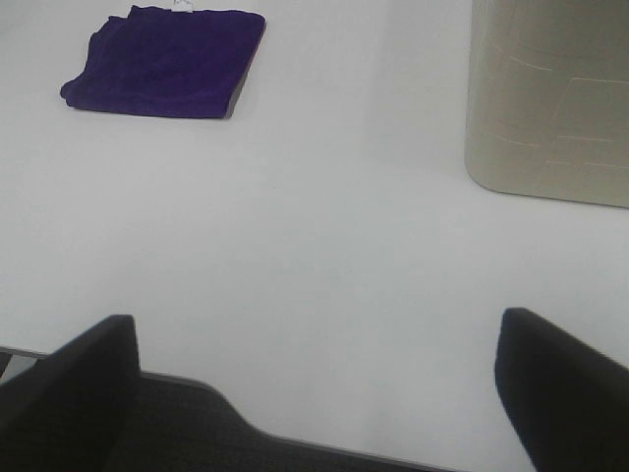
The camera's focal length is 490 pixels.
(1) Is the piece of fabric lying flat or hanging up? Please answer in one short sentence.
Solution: The piece of fabric is lying flat.
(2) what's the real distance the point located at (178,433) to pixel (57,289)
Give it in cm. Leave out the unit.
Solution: 15.5
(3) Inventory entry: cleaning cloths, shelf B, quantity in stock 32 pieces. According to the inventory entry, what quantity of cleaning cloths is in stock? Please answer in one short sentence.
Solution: The quantity in stock is 32 pieces.
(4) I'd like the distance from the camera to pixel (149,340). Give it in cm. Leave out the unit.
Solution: 36.1
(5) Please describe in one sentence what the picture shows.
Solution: The picture shows a white surface with a purple cloth at the upper left, a beige object at the upper right, and two dark gripper fingers at the lower edge.
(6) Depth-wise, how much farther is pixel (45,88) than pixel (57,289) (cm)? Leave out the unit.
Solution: 13.2
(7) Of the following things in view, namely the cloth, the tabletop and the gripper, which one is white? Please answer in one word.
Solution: Tabletop
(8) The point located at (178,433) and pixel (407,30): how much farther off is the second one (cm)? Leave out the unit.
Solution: 21.4
